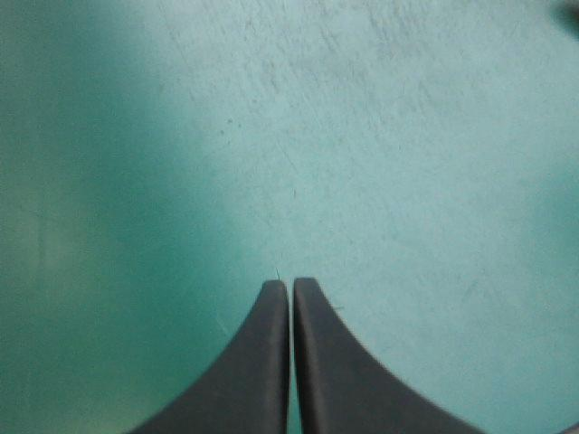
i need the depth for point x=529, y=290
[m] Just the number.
0.332
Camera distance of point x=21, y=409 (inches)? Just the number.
12.6
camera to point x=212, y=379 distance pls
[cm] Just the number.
7.4
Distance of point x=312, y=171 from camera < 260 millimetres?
no
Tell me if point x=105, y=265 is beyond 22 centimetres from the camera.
yes
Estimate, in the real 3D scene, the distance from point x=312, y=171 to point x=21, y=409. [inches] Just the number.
11.0
